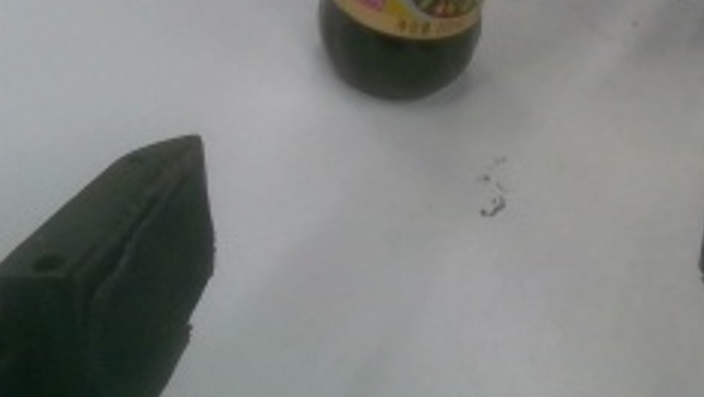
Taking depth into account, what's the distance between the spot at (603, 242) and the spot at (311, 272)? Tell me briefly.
I get 4 inches.
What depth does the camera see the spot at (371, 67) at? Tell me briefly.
About 10 inches from the camera.
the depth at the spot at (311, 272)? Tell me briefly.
Maybe 8 inches.
